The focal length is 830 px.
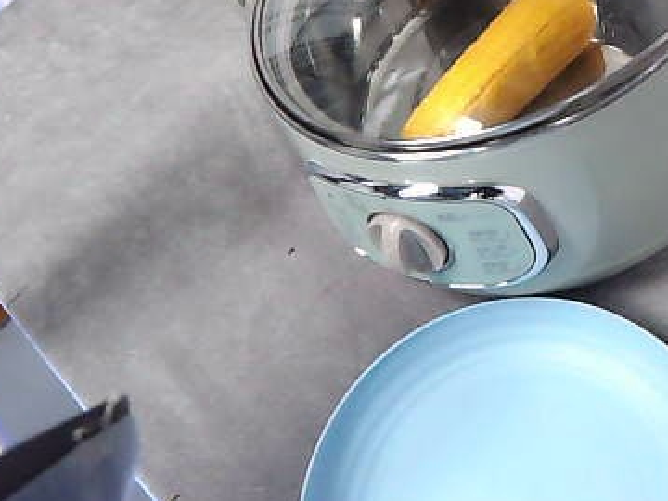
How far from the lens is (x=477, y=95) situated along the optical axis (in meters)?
0.413

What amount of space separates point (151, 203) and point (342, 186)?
0.855 feet

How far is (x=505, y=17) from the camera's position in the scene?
42.3 cm

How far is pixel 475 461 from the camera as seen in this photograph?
1.294 ft

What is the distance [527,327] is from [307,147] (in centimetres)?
13.9

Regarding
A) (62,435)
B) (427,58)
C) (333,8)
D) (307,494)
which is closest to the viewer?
(62,435)

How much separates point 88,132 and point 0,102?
12.2cm

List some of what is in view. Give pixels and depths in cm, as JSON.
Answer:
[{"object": "corn", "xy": [509, 58], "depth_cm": 41.5}]

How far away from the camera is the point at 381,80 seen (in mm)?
485

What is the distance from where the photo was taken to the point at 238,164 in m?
0.588

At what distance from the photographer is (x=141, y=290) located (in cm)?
56.1

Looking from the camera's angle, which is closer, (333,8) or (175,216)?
(333,8)

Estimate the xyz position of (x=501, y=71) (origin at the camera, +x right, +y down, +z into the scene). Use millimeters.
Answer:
(84, -90, 414)

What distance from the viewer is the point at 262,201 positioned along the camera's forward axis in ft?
1.831

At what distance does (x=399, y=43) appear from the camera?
1.619ft

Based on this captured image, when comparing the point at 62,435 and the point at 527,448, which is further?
the point at 527,448

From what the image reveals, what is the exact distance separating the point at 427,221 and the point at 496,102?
0.092 metres

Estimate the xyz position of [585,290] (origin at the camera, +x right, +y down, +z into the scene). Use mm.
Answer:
(129, 21, 420)
